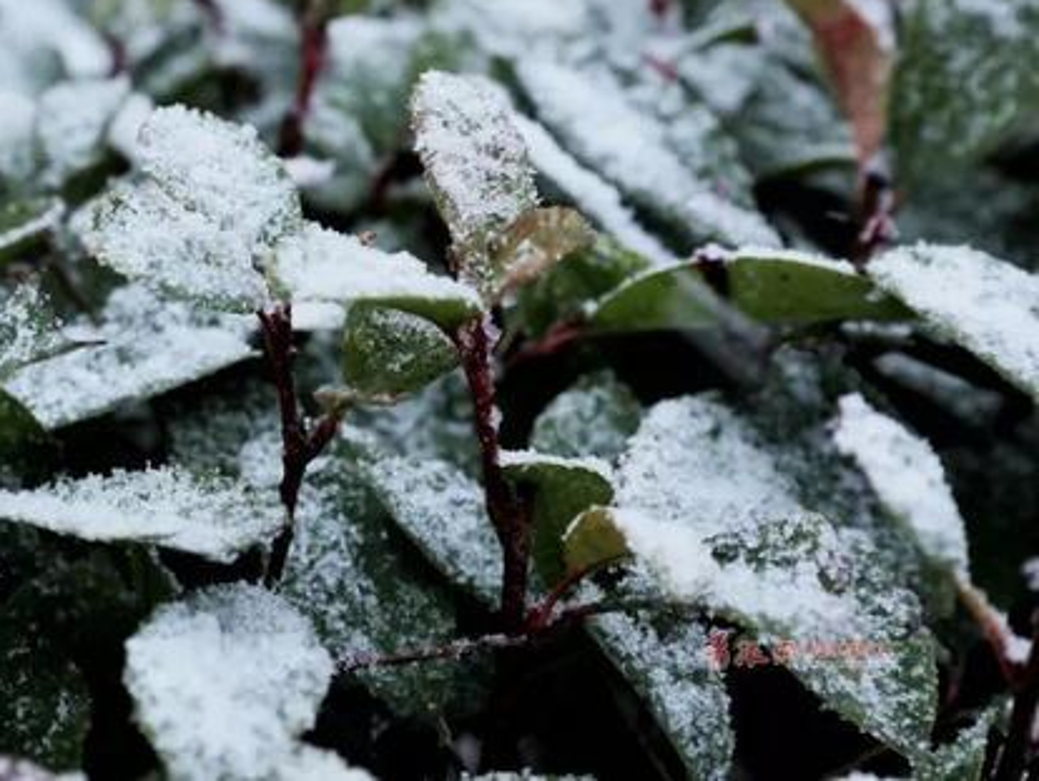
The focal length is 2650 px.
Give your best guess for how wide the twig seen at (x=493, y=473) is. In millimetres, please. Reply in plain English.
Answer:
My estimate is 3 mm.
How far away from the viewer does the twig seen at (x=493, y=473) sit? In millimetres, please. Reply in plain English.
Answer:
373 mm or so.
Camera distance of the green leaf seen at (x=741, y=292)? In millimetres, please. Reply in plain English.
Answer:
It's roughly 413 mm from the lens.
